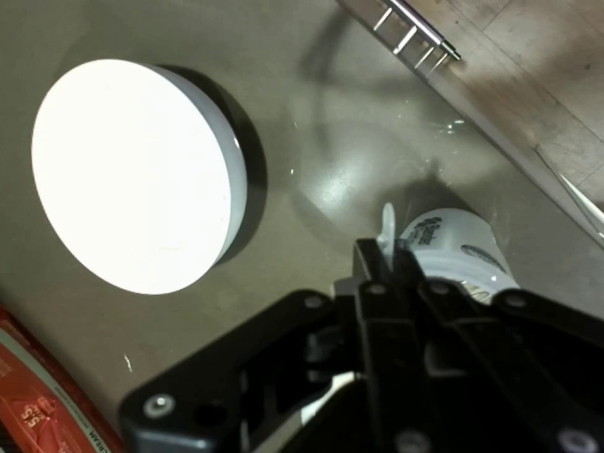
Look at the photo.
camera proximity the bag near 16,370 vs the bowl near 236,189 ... the bowl
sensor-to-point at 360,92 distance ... 12 inches
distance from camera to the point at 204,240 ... 12 inches
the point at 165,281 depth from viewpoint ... 13 inches
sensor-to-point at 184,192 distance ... 12 inches
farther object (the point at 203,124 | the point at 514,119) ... the point at 514,119
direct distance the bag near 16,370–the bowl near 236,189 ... 13 inches
